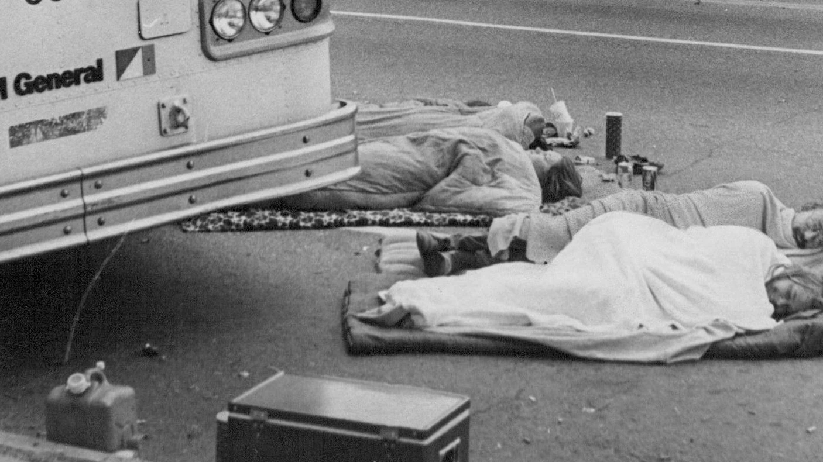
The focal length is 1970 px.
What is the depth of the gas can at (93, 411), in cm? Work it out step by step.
Edge pixels: (45, 407), (136, 407)
Actual span ≈ 26.9 cm
Span in the image = 136 - 45 = 91 px
Depth = focal length × actual span / span in the image = 1970 × 26.9 / 91 = 582.3 cm
